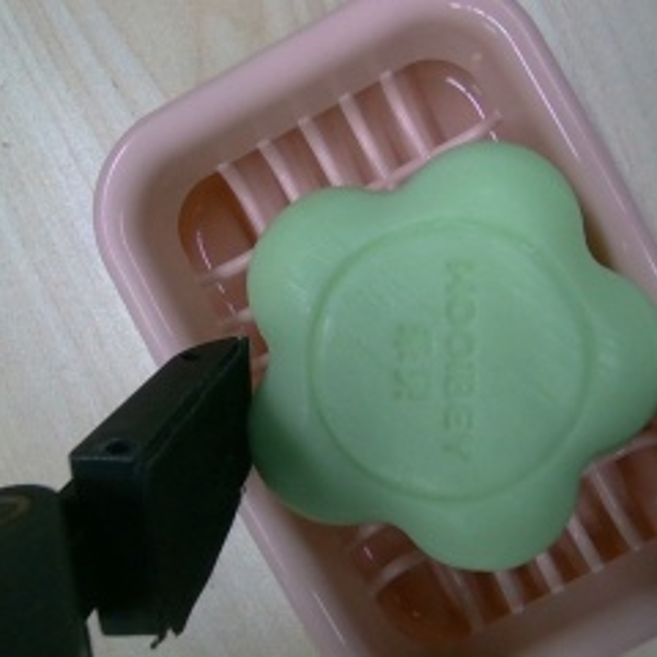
- How much is the width of the green soap @ (472, 349)? (Unit: millimetres)
- About 53 mm, judging by the image.
- Find the depth of the green soap @ (472, 349). (Unit: millimetres)
- About 81 mm.
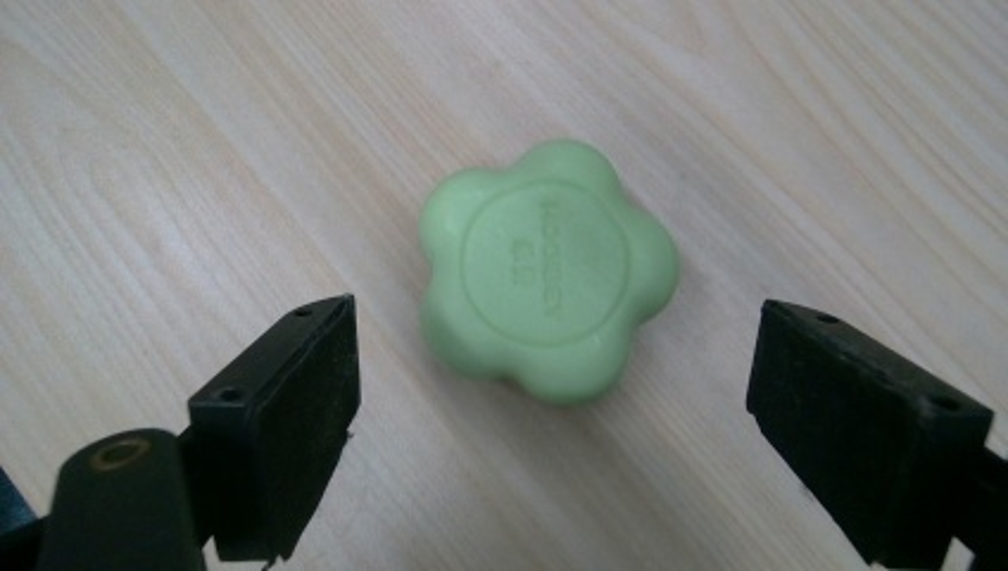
- Find the depth of the green soap @ (555, 260). (Unit: millimetres)
- About 120 mm.
